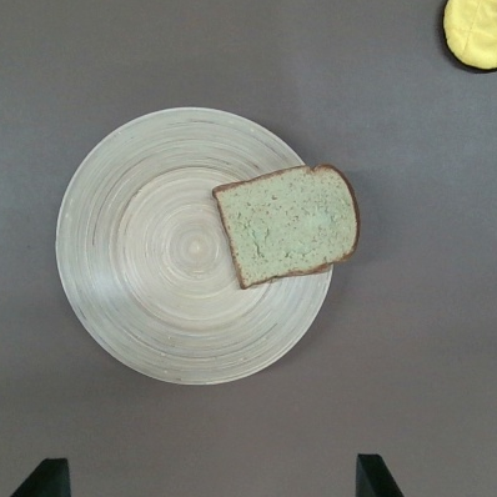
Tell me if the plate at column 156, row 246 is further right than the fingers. nope
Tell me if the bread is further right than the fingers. yep
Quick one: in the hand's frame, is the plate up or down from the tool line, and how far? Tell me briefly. A correction of 6.9 cm up.
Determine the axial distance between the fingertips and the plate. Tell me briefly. 39.6 cm ahead.
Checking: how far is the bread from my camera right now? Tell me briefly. Roughly 50.2 cm.
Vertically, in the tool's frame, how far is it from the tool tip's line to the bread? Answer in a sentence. Move 9.3 cm up.
